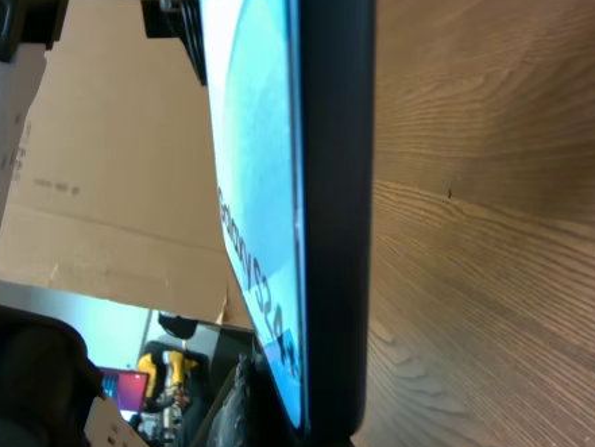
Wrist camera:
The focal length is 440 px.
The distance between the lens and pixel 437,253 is 43.7 centimeters.
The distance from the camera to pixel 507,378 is 32.0 centimeters.
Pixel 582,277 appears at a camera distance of 28.4 centimeters.
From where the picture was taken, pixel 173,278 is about 83.9 centimeters away.
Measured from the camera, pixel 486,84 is 42.5 centimeters away.
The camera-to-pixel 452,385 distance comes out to 37.3 centimeters.
